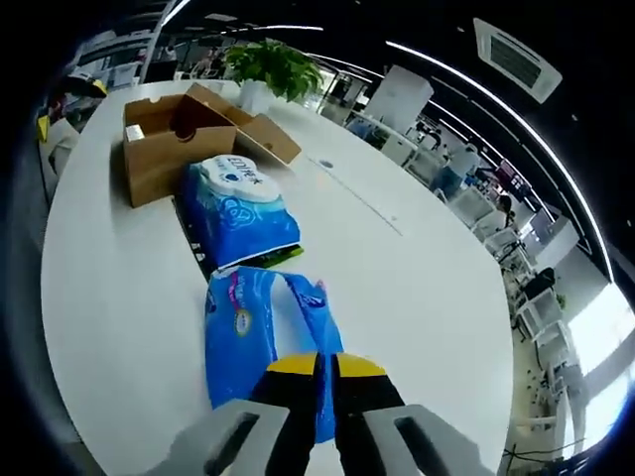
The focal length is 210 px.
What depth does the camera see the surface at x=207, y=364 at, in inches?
Looks like 4.8 inches.

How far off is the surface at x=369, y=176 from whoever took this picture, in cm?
The camera is 57.3 centimetres from the surface at x=369, y=176.

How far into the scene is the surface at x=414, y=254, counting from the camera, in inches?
Roughly 15.0 inches.

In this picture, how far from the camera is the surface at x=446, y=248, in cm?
About 49.0 centimetres.

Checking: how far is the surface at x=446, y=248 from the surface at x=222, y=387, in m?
approx 0.555 metres

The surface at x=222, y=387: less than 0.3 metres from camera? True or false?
True.

